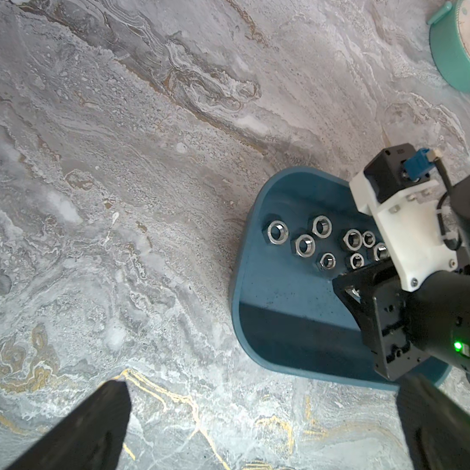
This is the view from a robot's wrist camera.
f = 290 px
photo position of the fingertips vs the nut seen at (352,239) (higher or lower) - lower
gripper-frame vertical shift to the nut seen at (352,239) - down 7.8 centimeters
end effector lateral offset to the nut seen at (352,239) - right 10.4 centimeters
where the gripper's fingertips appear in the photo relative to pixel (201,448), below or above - above
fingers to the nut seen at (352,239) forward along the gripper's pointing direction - 23.0 centimeters
